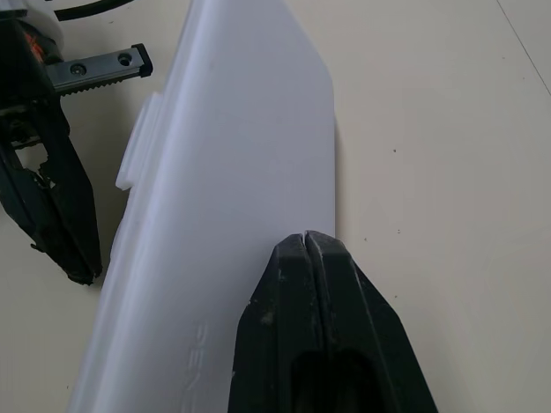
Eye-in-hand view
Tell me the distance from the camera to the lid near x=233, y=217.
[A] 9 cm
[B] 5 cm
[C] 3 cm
A
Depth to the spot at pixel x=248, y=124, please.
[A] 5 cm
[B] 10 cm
B
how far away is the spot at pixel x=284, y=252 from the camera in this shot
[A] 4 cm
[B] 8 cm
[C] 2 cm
B
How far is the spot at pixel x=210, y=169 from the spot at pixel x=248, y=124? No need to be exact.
2 cm
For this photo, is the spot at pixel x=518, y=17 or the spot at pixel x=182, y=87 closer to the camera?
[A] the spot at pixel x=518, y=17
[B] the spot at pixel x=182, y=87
B
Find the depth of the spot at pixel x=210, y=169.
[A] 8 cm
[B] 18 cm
A
